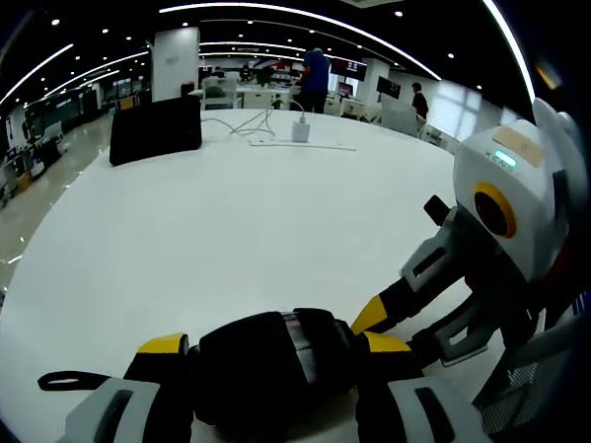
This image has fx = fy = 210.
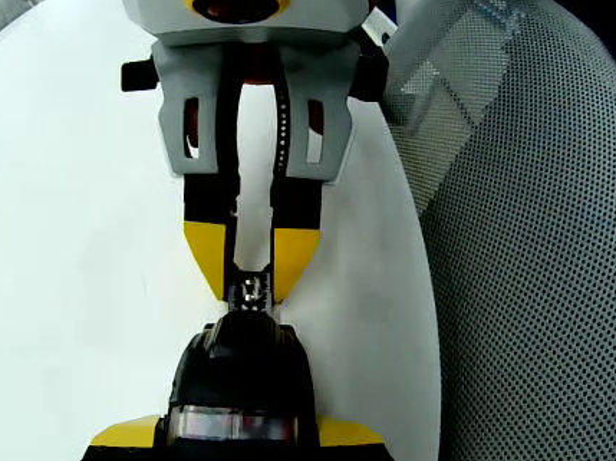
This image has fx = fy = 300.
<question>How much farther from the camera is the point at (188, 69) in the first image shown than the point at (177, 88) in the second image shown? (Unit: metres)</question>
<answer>3.69 m</answer>
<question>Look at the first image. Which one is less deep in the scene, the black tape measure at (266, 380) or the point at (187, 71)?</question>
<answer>The black tape measure at (266, 380)</answer>
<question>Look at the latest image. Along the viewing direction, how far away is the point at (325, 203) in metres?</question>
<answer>0.21 m</answer>
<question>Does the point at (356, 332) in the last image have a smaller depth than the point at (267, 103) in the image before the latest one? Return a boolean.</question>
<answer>True</answer>
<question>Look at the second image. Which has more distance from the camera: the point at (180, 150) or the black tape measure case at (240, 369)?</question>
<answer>The point at (180, 150)</answer>
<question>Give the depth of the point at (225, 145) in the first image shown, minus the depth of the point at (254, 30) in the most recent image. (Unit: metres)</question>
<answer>0.36 m</answer>
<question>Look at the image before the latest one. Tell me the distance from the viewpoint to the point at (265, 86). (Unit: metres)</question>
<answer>2.90 m</answer>
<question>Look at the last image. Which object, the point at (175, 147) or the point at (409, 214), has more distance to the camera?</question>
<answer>The point at (409, 214)</answer>
